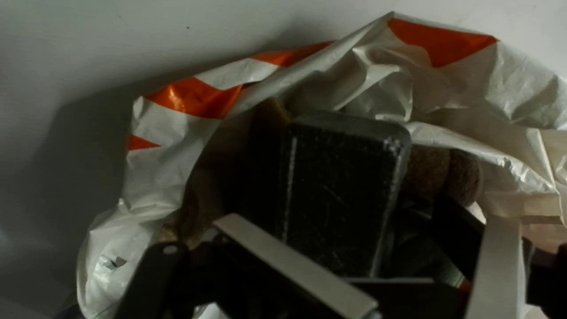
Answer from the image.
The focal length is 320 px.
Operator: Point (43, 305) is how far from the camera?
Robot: Its depth is about 19.7 inches.
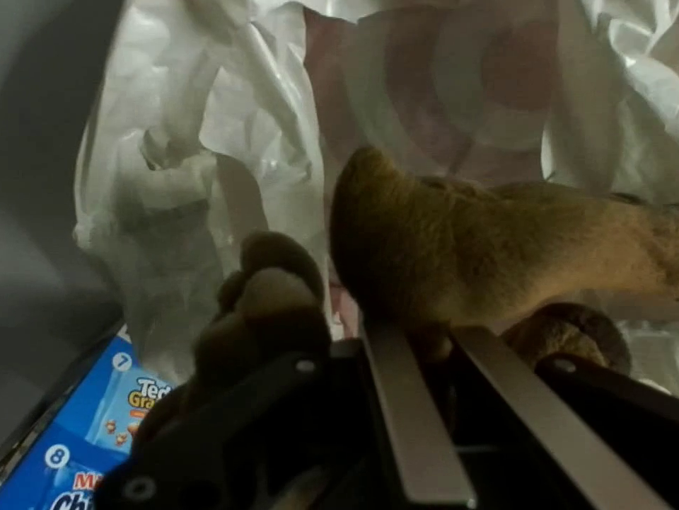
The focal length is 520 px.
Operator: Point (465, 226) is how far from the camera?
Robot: Its depth is about 5.3 inches.
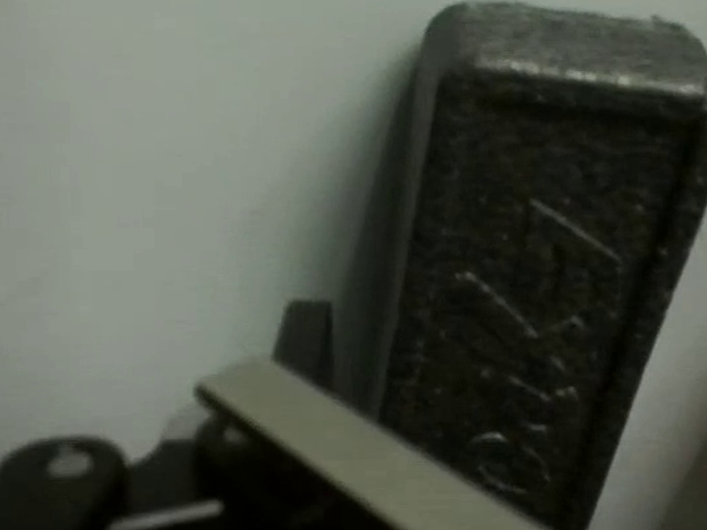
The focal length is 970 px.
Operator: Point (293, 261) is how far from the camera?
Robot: Its depth is about 8.2 inches.
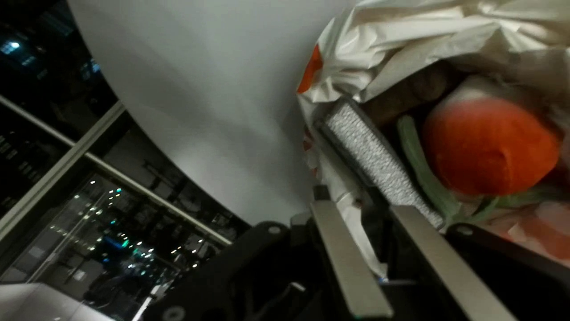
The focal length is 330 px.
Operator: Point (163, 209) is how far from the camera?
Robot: Its depth is about 142.7 inches.
